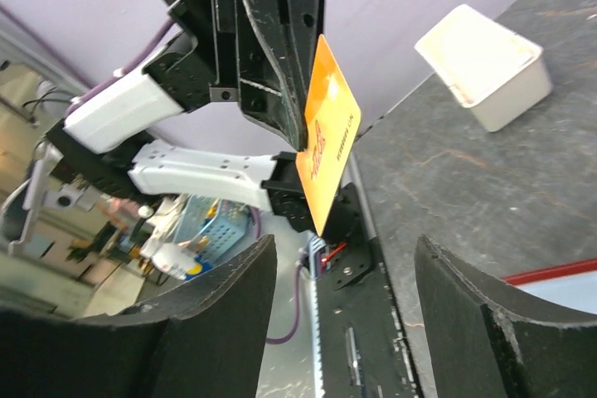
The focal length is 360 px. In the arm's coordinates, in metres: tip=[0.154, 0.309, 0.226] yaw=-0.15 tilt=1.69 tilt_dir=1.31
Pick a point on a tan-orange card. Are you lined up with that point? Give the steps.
Tan-orange card: at (332, 111)
Spot straight below the gripper: (544, 392)
Offset right in the image ≈ 0.020 m (measured in the arm's xy plane; from this camera angle, the point appears left of the landing spot)
Offset up in the image ≈ 0.038 m
Image right, in the arm's axes = (cos(yaw), sin(yaw)) = (cos(-0.15), sin(-0.15)) = (0.989, -0.149)
Image up, in the arm's axes = (-sin(yaw), cos(yaw)) = (0.149, 0.989)
Move = offset right * image right + offset up * image up = 0.020 * (0.989, -0.149) + 0.038 * (0.149, 0.989) = (0.025, 0.035) m
Target = tip + move = (0.154, 0.309) + (0.025, 0.035) = (0.179, 0.344) m
Length of the move = sqrt(0.025^2 + 0.035^2) = 0.043 m
Lined up (within 0.02 m)? 0.043 >= 0.02, so no
